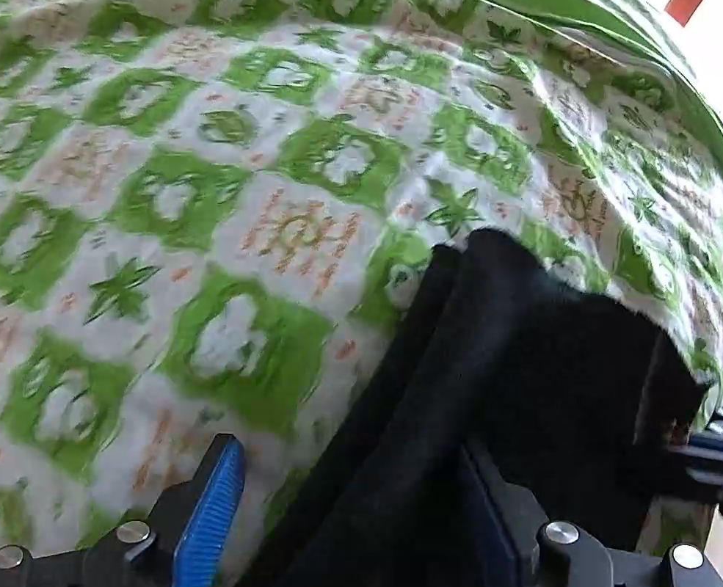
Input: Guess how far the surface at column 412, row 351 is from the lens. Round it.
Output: 13 cm.
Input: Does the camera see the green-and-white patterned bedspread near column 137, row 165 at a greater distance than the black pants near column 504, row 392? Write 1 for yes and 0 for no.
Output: 1
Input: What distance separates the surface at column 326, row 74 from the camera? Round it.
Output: 18 cm.
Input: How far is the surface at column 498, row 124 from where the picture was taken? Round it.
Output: 19 cm.
